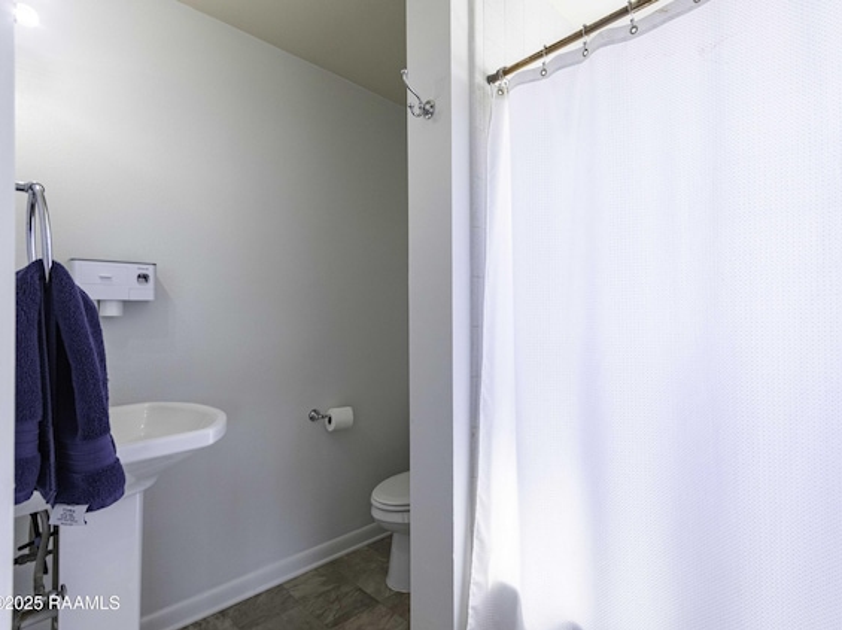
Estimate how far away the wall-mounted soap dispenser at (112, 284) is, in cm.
152.6
